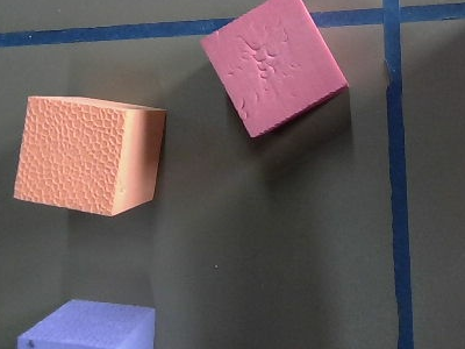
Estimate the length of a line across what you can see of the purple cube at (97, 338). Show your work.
True size ≈ 8.0 cm
Edges: (19, 338), (152, 338)
Size in the image = 152 − 19 = 133 px
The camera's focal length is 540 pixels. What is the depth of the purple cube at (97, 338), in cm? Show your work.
Depth = focal length × true size / size in the image = 540 × 8.0 / 133 = 32.5 cm
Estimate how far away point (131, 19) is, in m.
0.36
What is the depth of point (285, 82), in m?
0.29
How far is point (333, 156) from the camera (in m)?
0.34
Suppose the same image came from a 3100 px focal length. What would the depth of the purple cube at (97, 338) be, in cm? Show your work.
Depth = focal length × true size / size in the image = 3100 × 8.0 / 133 = 186.5 cm
